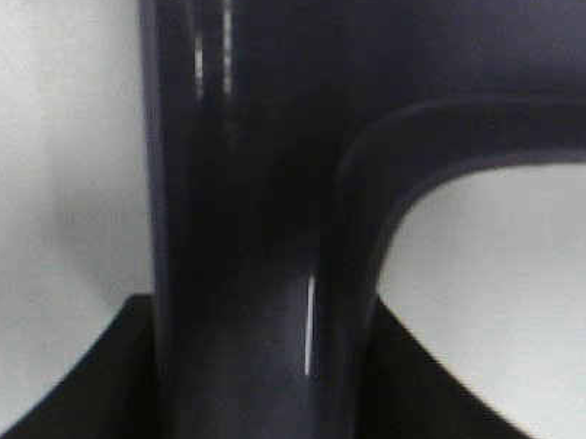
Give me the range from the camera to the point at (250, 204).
119 millimeters

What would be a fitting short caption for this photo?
Close-up of a dark, glossy object

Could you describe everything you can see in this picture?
A dark, shiny, smooth object fills much of the view, with a thick upright part and a branch curving off to the right near the top. Behind it is a plain, pale grey surface with soft shading. At the bottom, dark slanted shapes stick out on both sides, and the whole picture is rather blurry.

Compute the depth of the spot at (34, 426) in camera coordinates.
80 millimeters

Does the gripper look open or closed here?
Can't tell; the view is mostly blocked

